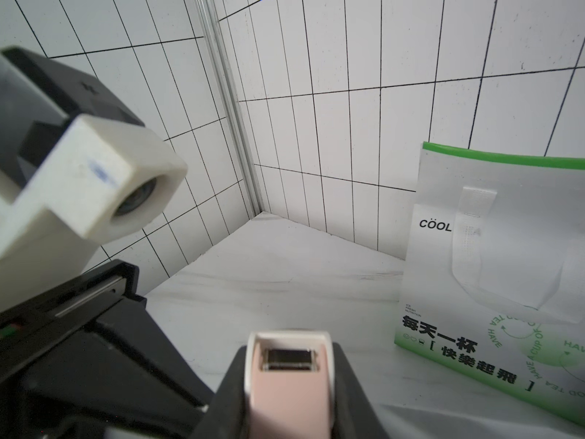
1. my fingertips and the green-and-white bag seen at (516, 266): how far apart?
approximately 10.5 in
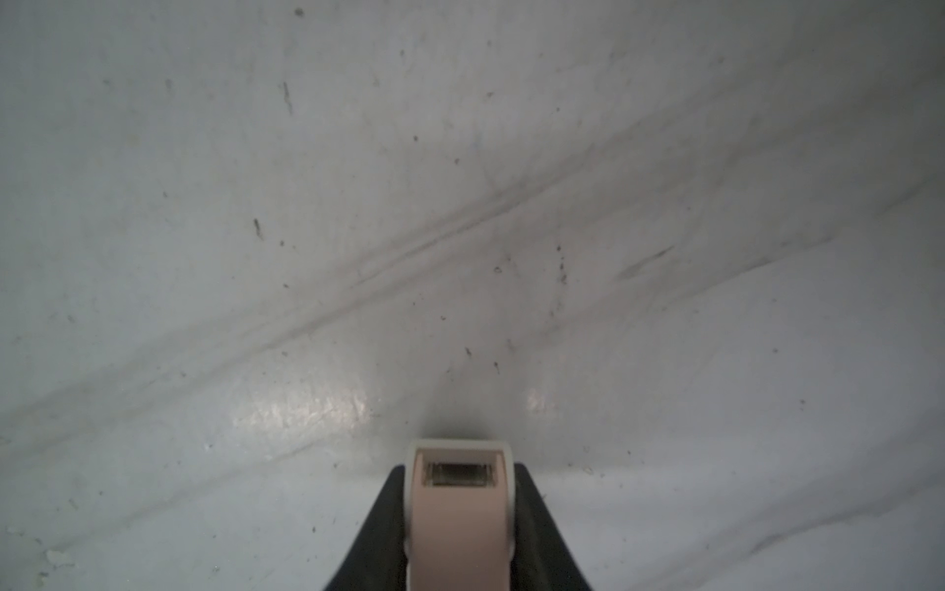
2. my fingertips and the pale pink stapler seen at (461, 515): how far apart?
approximately 0.7 in
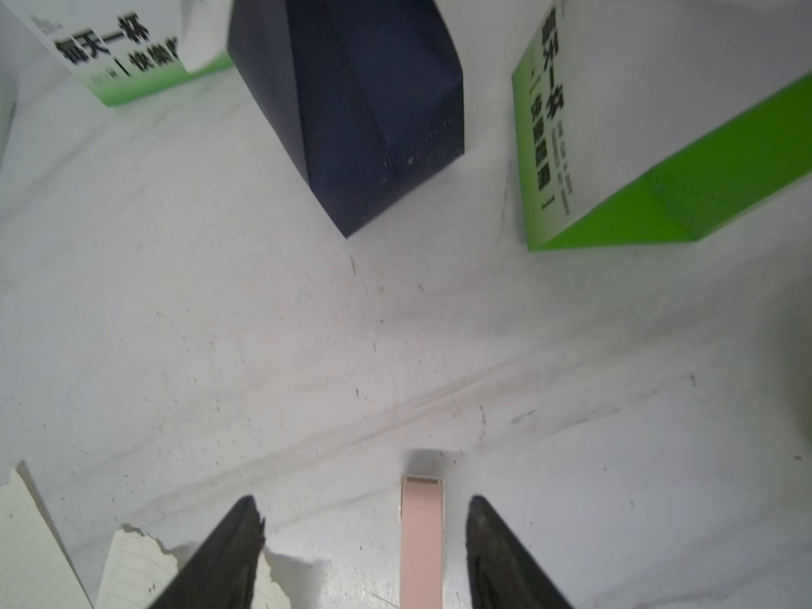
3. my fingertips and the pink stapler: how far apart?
approximately 5.0 in
